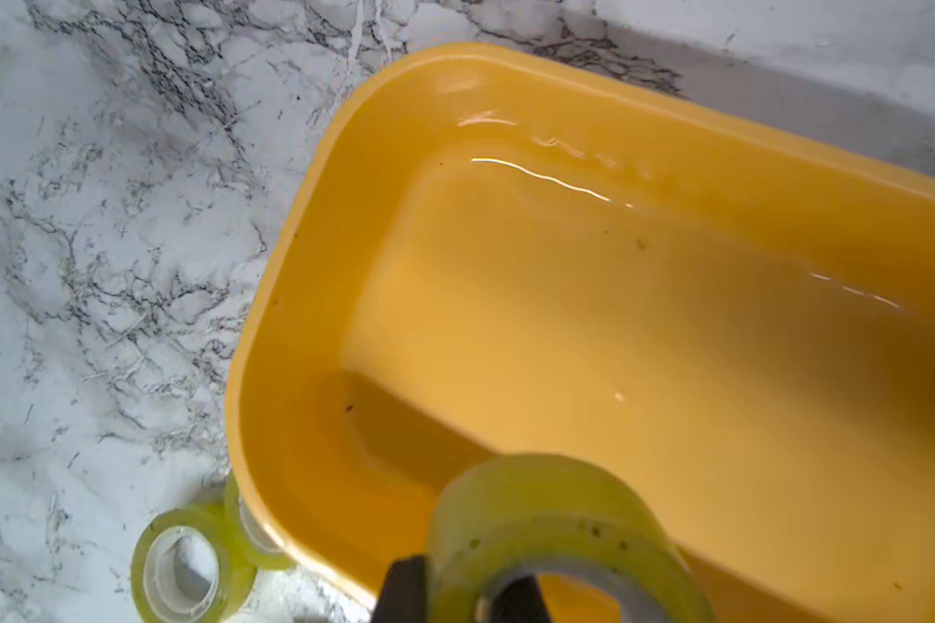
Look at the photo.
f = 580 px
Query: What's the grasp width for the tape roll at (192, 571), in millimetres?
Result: 51 mm
